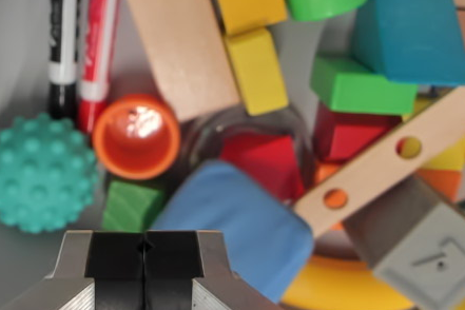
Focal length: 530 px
Rotating the image by a full turn, which half holds the small green cube near x=343, y=83, left or right?
Answer: right
With x increasing rightward, is the step dx from the small green cube near x=343, y=83 to the image centre positive?
Answer: no
